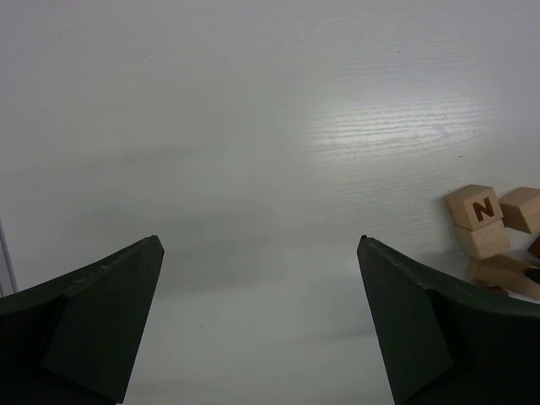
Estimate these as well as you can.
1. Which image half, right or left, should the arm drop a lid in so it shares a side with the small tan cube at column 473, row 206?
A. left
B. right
B
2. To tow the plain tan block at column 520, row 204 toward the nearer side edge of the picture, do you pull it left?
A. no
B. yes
A
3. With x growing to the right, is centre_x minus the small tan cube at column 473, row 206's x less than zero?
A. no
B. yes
B
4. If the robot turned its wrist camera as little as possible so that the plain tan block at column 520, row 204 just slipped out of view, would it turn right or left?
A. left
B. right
A
